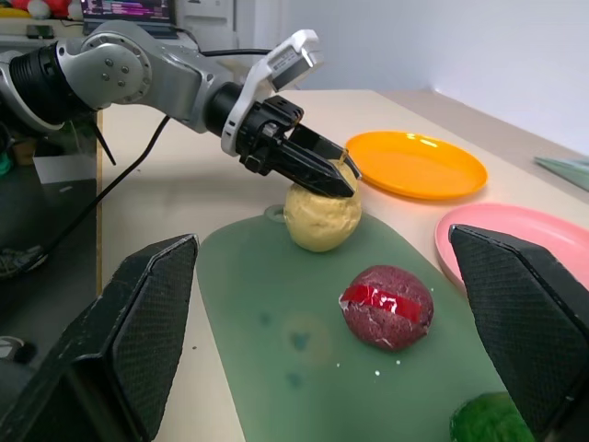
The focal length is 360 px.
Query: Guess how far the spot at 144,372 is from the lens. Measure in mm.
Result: 65 millimetres
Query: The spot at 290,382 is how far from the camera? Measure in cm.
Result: 23.6 centimetres
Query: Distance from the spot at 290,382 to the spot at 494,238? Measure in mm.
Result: 189 millimetres
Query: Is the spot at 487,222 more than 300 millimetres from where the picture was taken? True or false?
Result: true
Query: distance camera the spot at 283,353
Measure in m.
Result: 0.254 metres
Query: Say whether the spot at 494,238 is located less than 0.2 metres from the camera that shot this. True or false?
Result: true
